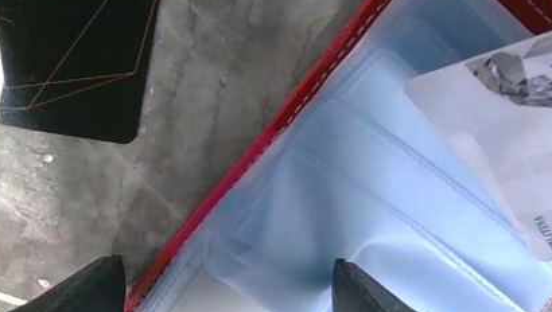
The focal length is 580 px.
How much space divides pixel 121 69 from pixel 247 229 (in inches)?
1.81

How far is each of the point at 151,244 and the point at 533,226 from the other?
0.095 m

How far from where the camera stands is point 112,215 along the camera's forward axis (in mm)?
142

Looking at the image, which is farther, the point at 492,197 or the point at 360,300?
the point at 492,197

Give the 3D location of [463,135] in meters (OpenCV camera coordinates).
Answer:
(0.038, -0.004, 0.122)

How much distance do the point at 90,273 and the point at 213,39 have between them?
57mm

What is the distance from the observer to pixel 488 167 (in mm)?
128

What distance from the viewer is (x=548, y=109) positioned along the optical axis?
0.364 feet

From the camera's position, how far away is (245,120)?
13.7 centimetres

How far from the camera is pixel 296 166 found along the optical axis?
0.437ft

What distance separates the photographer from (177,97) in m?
0.133

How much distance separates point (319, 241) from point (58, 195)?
6.4 centimetres

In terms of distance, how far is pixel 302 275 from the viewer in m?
0.143

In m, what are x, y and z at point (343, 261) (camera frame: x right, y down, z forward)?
(0.016, 0.025, 0.137)

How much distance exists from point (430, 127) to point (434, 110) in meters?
0.015

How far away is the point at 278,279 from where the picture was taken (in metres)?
0.141

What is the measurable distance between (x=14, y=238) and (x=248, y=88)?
0.070 m

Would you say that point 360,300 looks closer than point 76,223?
Yes

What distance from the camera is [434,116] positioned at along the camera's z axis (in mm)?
120

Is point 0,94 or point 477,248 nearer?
point 0,94

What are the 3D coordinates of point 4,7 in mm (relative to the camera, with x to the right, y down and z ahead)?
(-55, -30, 117)
